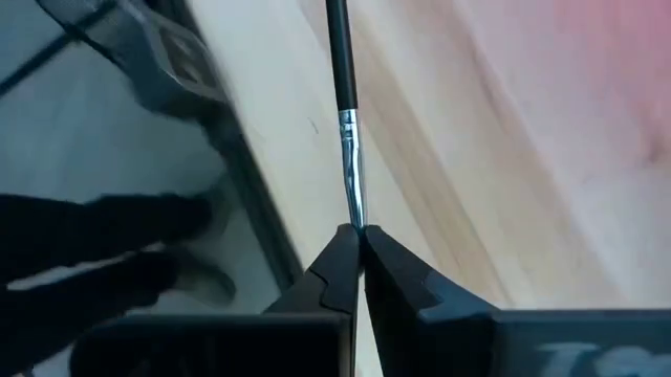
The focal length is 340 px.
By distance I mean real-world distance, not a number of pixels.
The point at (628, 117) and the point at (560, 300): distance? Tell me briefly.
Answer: Straight line: 91 millimetres.
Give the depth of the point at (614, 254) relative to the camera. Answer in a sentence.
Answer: The depth is 157 millimetres.
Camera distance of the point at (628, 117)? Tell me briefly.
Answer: About 157 millimetres from the camera.
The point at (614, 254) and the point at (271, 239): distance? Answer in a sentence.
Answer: It comes to 176 millimetres.
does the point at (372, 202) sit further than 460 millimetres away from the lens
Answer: no
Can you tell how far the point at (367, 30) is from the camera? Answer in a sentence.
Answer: The point at (367, 30) sits about 193 millimetres away.
